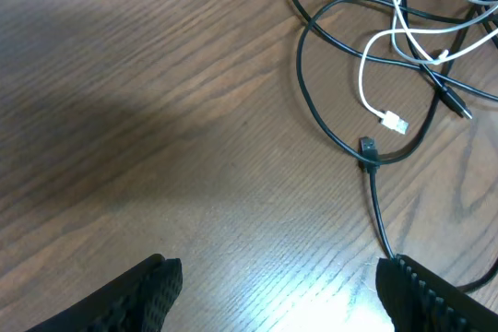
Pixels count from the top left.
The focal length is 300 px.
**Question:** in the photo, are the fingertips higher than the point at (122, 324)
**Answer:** Yes

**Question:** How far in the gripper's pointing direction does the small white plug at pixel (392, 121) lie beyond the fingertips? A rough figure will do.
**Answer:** 0.22 m

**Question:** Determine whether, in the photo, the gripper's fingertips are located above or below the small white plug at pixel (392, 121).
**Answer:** Below

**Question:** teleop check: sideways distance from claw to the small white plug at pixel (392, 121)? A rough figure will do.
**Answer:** Right: 0.11 m

